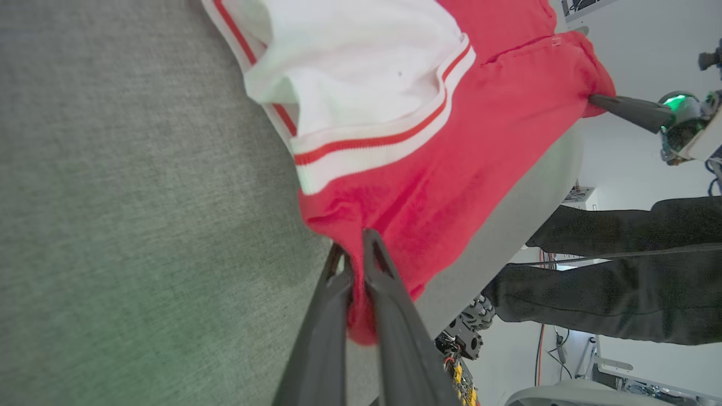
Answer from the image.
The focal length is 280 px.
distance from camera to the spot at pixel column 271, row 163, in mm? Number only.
126

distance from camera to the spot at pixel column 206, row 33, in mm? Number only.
113

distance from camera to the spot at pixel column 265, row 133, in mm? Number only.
125

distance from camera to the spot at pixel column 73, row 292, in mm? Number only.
85

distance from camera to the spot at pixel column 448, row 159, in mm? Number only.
186

